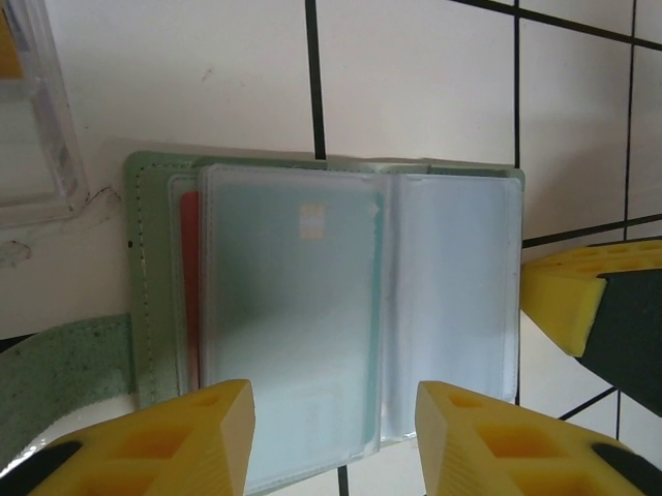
1. Under 3.2 inches from the camera, the open card holder at (150, 269)?
No.
2. Which one is closer up, the surface at (446, 189) or the surface at (304, 291)?
The surface at (304, 291).
3. Is it the surface at (293, 48) or the surface at (55, 151) that's farther from the camera?
The surface at (293, 48).
4. Is the surface at (122, 130) in front of the surface at (560, 411), as seen from the camera?
Yes.
5. Depth reading at the surface at (258, 322), in inches?
4.5 inches.
